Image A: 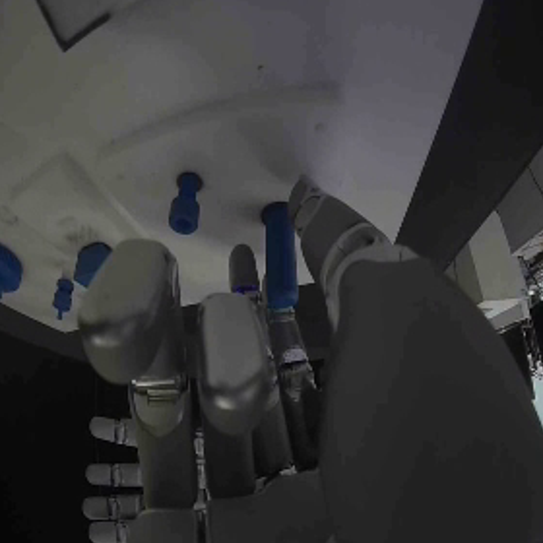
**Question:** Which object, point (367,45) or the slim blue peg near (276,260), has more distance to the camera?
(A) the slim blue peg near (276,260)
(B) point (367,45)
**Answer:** A

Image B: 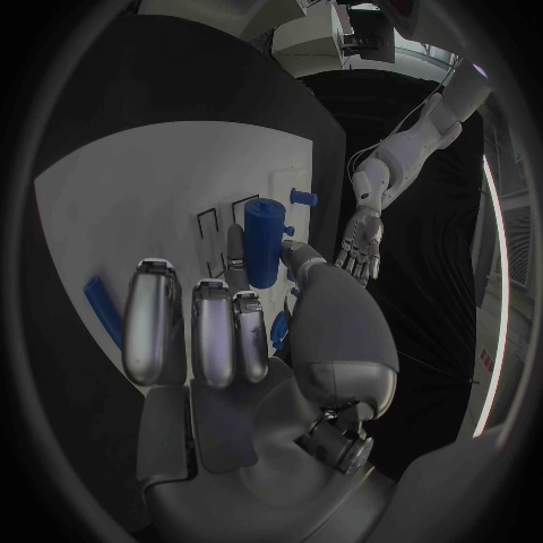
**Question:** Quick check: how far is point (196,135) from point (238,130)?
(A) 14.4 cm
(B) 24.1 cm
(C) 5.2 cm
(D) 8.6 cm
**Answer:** C

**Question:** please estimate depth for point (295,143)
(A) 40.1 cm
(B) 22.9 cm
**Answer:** B

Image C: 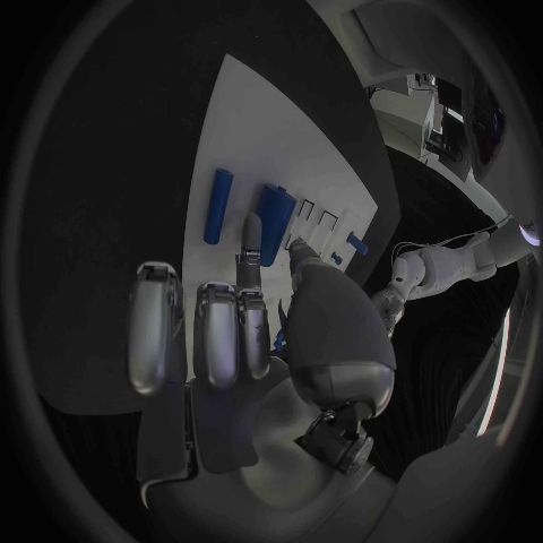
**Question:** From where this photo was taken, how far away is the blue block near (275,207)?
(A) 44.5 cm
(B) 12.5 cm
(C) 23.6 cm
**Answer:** B

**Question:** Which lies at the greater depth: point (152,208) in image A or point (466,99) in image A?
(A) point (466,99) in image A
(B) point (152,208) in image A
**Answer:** B

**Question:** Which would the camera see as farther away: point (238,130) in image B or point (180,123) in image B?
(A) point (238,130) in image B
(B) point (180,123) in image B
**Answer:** A

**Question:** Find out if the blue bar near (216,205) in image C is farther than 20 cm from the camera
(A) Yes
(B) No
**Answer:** B

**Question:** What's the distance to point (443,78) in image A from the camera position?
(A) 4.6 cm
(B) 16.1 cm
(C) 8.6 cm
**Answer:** C

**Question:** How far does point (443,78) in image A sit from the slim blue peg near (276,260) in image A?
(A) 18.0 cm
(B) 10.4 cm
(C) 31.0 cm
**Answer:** B

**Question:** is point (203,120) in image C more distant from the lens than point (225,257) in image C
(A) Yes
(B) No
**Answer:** B

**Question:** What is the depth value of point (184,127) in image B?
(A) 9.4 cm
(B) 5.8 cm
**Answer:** A

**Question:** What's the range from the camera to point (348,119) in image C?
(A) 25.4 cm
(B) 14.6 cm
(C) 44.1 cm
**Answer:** B

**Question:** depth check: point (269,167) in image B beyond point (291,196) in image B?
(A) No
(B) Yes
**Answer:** A

